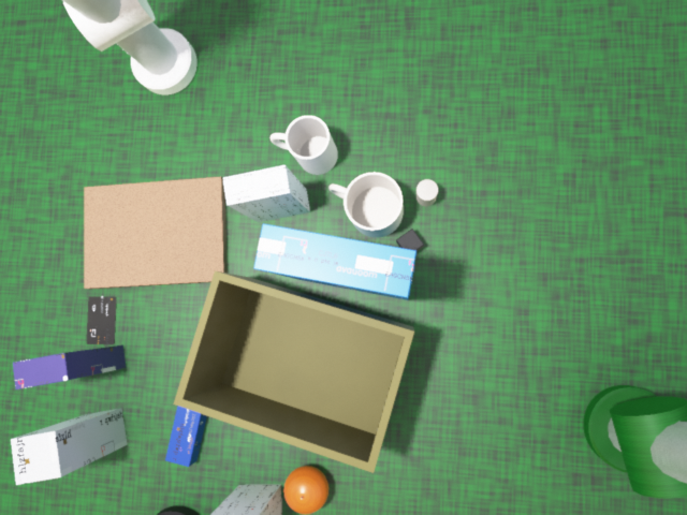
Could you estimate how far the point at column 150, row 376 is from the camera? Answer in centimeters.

97.3 cm

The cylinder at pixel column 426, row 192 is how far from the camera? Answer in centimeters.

88.7 cm

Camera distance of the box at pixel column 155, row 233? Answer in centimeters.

97.4 cm

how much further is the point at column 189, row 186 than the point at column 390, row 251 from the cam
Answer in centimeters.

32.2 cm

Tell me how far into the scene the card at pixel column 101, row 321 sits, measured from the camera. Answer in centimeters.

99.2 cm

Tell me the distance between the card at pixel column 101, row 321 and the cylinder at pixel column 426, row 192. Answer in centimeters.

62.2 cm

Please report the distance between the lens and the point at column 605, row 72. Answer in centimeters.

92.4 cm

